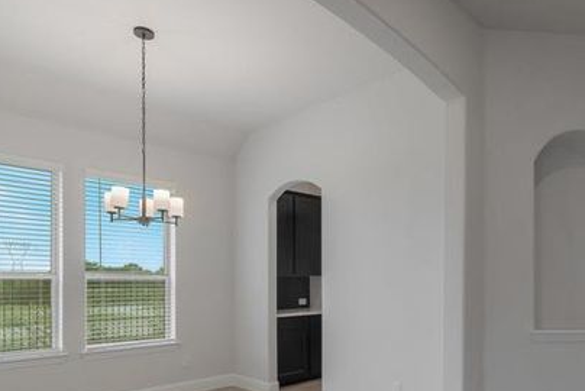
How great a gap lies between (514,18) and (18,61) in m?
3.75

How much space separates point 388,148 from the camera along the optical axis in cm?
412

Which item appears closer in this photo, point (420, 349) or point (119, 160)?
point (420, 349)

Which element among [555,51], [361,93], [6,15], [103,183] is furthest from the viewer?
[103,183]

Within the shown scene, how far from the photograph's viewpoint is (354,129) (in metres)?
4.50

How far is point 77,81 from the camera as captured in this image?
4652 millimetres

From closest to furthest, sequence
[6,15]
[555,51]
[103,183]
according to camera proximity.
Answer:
[555,51], [6,15], [103,183]

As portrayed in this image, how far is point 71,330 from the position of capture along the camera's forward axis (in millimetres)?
4870

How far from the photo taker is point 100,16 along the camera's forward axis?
3.64 meters

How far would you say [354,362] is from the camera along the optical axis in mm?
4119

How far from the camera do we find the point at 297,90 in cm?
466

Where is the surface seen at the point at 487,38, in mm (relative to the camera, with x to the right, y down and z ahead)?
(1389, -1066, 3271)

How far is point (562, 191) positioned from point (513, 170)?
2.04ft

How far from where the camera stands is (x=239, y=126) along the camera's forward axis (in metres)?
5.63

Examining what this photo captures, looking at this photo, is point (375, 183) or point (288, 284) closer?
point (375, 183)

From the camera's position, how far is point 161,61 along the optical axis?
4.23 m

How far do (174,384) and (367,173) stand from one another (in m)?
3.19

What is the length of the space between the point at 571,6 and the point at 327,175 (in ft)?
8.25

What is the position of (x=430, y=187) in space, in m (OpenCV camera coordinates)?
(1.15, -0.05, 3.69)

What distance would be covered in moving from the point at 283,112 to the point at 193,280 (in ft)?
7.07

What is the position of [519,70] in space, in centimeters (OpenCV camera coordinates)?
(160, -85, 319)

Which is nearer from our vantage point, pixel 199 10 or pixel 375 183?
pixel 199 10

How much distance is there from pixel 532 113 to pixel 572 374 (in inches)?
72.1
